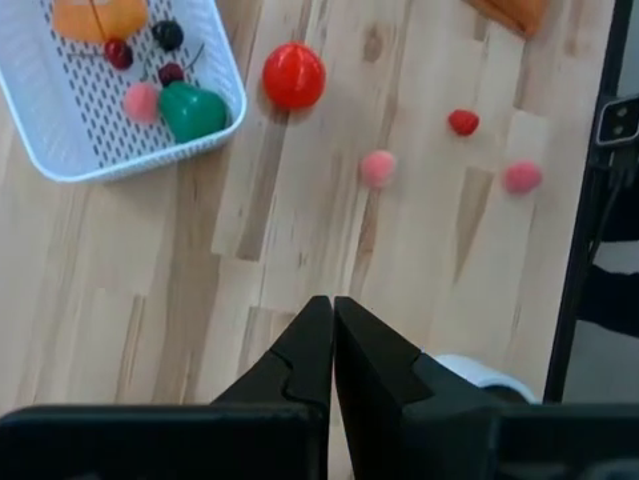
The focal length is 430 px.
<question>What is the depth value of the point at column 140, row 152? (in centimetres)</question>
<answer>Roughly 36 centimetres</answer>
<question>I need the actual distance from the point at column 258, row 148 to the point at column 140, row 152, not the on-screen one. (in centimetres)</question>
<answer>Roughly 10 centimetres</answer>
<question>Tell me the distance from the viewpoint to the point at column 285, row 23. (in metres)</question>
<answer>Roughly 0.39 metres</answer>
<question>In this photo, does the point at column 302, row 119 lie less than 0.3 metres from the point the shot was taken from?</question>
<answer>No</answer>
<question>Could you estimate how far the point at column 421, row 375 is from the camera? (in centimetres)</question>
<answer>Roughly 7 centimetres</answer>
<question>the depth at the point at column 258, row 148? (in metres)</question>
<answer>Roughly 0.39 metres</answer>
